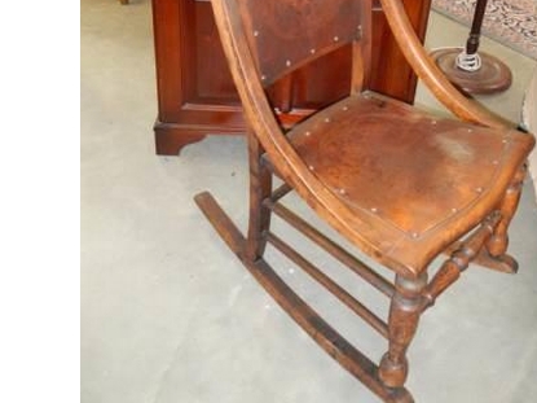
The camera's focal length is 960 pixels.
**dist the curved chair arm at pixel (x=418, y=48) to the point at (x=268, y=4), in meters? Number only.**
0.38

**Out of the chair seat at pixel (x=408, y=172) and the point at (x=214, y=162), which one is the farther away?**
point at (x=214, y=162)

**Give me the range from the camera to the curved chair arm at pixel (x=418, y=48). (in meters) Number only.**
2.17

**What is the depth value of the point at (x=471, y=136), in meters? Number only.**
2.14

**So how far away from us is the point at (x=201, y=298) in this picture, in meters? Number only.**
2.30

**distance from camera to the point at (x=268, y=4), in meters? Number only.**
2.01

**Calculate the distance from the point at (x=214, y=162) to the chair seat at pixel (x=408, y=172). (in meters) Number only.**
0.87

